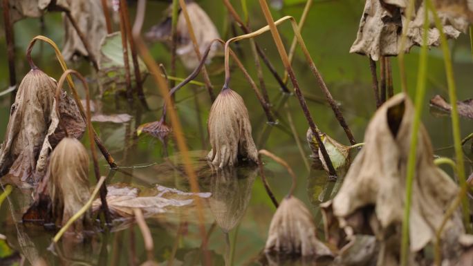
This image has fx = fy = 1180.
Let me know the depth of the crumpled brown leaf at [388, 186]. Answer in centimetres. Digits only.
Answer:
205.3
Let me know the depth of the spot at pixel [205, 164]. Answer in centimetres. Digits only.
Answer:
280.4
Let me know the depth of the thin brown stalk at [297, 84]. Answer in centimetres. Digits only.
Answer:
260.2
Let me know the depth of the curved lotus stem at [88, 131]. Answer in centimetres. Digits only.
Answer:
232.8
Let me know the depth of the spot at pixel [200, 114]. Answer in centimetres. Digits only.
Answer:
331.7
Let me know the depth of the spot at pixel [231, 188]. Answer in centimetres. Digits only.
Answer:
267.9
